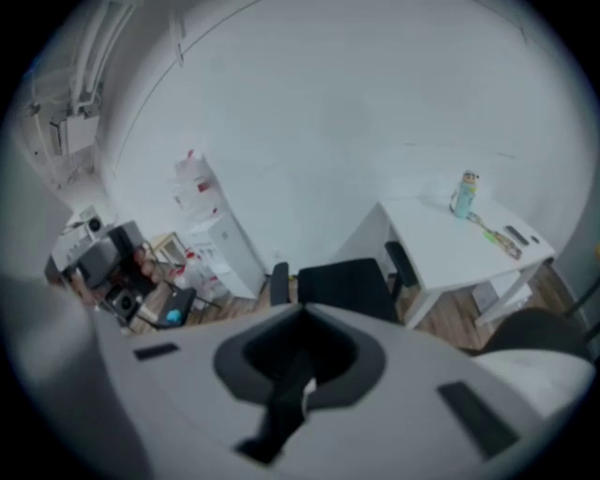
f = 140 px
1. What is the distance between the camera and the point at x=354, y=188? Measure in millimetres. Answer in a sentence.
The point at x=354, y=188 lies at roughly 772 mm from the camera.
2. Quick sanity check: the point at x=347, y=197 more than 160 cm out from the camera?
no
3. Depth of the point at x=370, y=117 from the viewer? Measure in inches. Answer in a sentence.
The camera is separated from the point at x=370, y=117 by 21.0 in.
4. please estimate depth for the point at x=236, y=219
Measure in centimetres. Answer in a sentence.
The z-distance from the camera to the point at x=236, y=219 is 110.2 cm.
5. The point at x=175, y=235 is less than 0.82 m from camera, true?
no
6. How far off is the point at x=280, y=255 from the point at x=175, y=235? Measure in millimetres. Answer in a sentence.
Measured point to point, the point at x=175, y=235 and the point at x=280, y=255 are 1508 mm apart.
